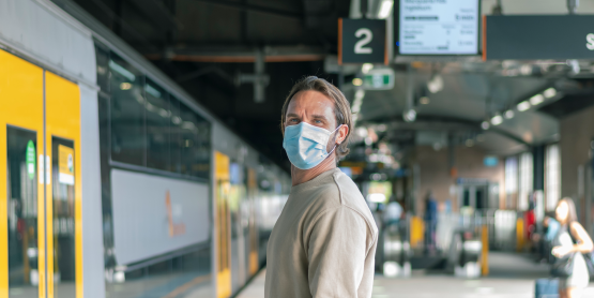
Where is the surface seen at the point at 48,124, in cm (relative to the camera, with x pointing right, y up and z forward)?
(-127, 12, 354)

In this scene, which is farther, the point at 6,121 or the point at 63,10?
the point at 63,10

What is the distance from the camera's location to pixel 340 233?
173cm

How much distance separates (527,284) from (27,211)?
12.4 metres

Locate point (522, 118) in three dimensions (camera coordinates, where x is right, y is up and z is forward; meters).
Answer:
(8.08, 1.09, 25.18)

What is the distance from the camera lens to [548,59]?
612 cm

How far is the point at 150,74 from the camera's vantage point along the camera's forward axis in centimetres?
567

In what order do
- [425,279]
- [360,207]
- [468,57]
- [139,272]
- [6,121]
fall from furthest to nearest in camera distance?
[425,279]
[468,57]
[139,272]
[6,121]
[360,207]

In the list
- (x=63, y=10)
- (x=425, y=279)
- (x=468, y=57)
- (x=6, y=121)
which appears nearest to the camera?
(x=6, y=121)

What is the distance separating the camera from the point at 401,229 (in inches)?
692

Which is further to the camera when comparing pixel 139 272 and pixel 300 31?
pixel 300 31

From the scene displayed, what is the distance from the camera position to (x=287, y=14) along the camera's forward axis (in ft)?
37.1

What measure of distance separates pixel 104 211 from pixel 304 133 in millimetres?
2823

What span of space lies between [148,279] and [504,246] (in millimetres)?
21563

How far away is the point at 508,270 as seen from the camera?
1711cm

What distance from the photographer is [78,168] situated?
3.99 metres

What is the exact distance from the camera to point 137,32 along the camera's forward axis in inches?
444

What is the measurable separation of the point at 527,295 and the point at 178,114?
7.93 m

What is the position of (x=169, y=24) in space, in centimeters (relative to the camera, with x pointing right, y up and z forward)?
(-193, 189, 1060)

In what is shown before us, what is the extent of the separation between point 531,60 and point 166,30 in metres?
6.70

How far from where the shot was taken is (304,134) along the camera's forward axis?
1953 mm

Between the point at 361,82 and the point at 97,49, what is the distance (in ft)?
33.4

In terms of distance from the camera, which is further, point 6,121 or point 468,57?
point 468,57
